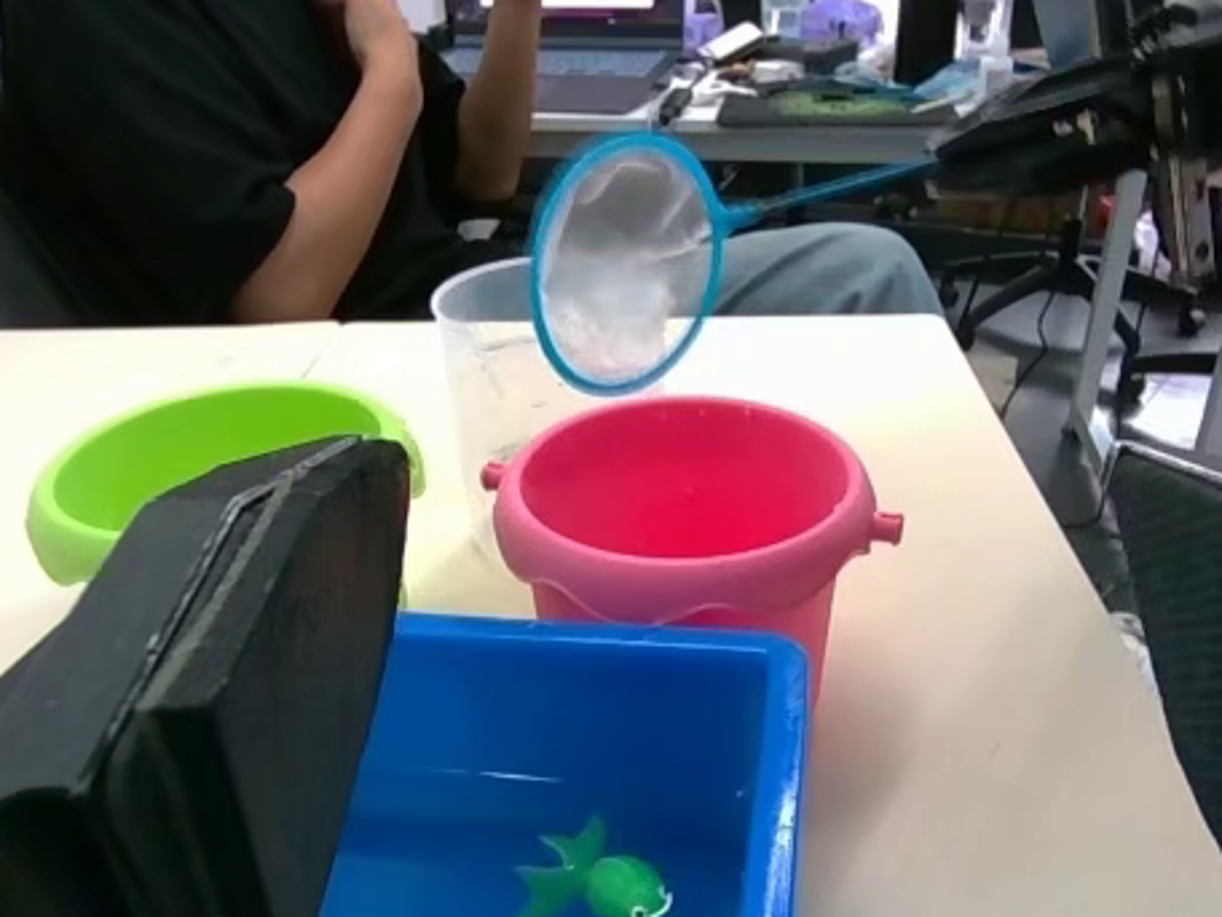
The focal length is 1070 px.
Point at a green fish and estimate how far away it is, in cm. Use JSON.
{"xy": [623, 888], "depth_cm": 25.8}
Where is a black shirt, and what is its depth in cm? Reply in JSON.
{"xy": [175, 65], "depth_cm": 82.3}
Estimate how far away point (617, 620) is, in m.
0.276
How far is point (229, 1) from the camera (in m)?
0.862
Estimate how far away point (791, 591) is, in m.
0.280
